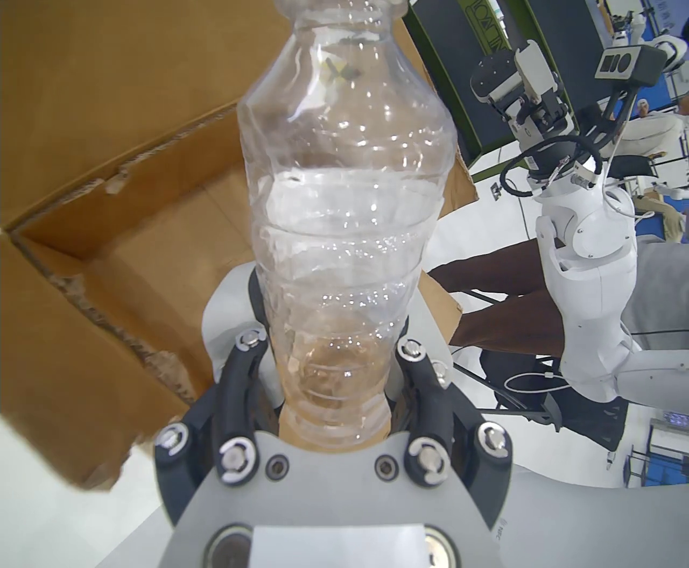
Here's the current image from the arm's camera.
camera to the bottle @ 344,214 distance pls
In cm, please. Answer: 7.5 centimeters.
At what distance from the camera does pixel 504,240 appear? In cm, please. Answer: 198.1 centimeters.
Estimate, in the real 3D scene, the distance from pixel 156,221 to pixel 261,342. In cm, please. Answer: 35.0 centimeters.
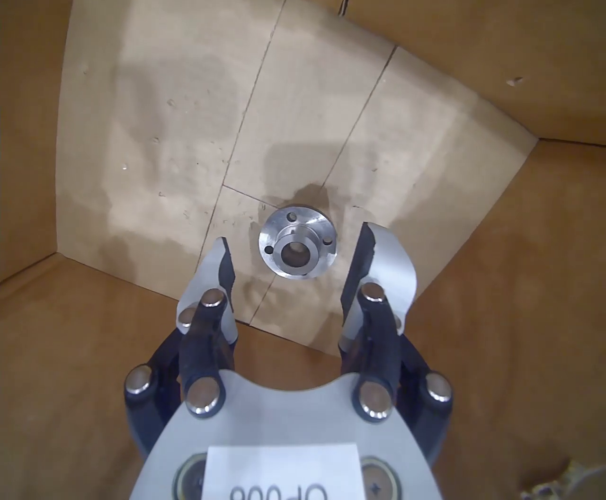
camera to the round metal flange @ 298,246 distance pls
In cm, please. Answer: 15.8 centimeters.
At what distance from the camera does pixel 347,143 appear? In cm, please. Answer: 13.6 centimeters.
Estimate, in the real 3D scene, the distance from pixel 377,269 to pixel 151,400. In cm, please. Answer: 8.8 centimeters.
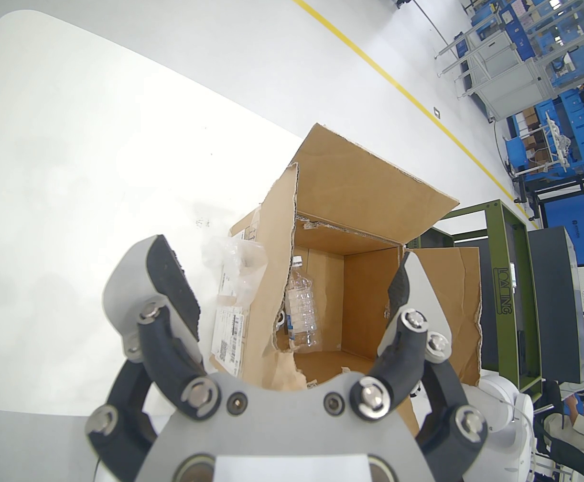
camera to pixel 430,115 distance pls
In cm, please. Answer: 246.0 centimeters.
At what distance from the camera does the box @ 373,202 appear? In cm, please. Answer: 33.4 centimeters.
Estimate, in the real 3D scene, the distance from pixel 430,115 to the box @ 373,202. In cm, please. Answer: 287.8 centimeters.
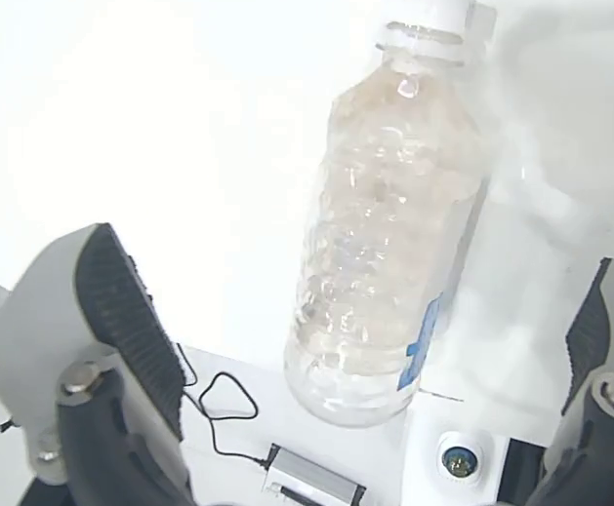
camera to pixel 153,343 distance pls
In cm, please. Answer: 10.9 centimeters.
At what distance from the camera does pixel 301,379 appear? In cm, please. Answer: 20.8 centimeters.
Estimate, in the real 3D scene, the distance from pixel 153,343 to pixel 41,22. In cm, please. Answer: 22.9 centimeters.
